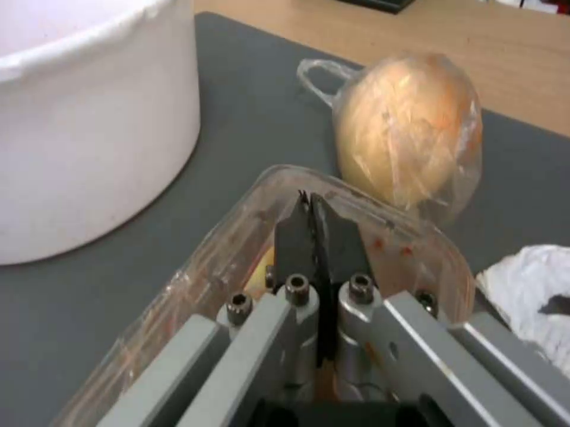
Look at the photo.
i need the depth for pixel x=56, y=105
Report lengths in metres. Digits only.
0.127
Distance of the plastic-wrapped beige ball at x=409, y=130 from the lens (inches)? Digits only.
6.3
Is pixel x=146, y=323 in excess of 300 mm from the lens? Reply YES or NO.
NO
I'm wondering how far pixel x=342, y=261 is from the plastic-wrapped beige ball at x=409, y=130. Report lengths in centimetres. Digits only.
8.9
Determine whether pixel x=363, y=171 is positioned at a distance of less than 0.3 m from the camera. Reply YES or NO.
YES
